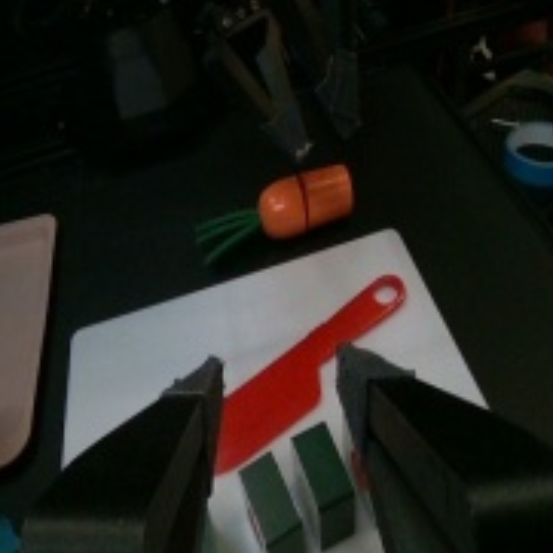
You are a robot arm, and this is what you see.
Input: Of the two, point (10, 276) and the red knife near (288, 386), which one is farther back?
Output: point (10, 276)
Input: I'd like to know the distance between point (160, 444) and the red knife near (288, 386).
Output: 22.4 cm
Input: depth of point (395, 456)
Output: 10.2 cm
Input: What distance is point (90, 87) from the camera at?
Output: 49.4 cm
Input: If I'm looking through this camera, how far away is point (56, 108)?
Output: 55.4 cm
Input: Find the distance between point (530, 358) and the camera.
Output: 30.8 cm
Input: What distance separates point (160, 444) from the camera?
Output: 9.0 cm
